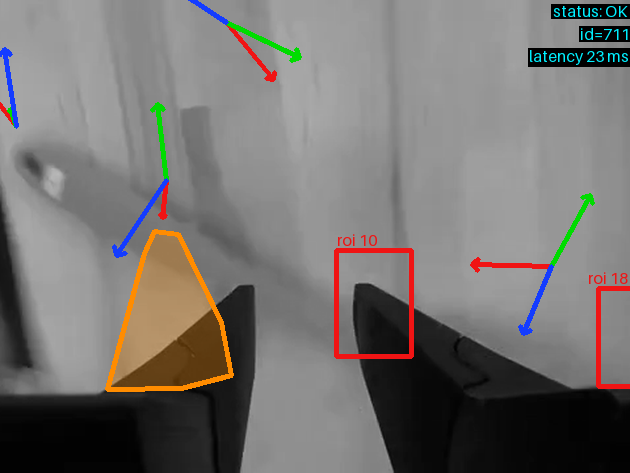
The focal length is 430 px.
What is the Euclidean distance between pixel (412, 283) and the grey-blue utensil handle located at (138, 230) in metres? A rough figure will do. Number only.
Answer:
0.12
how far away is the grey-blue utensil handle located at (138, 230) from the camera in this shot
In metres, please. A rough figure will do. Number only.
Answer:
0.18
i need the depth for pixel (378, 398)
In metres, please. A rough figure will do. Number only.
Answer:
0.09
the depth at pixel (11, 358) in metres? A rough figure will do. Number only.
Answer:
0.21
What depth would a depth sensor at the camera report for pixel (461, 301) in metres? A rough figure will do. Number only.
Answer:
0.17
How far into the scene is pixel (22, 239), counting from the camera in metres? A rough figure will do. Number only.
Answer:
0.19
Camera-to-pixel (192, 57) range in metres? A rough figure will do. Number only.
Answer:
0.17
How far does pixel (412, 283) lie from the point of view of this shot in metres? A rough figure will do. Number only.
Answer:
0.18
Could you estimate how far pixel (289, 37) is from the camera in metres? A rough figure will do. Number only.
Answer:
0.16
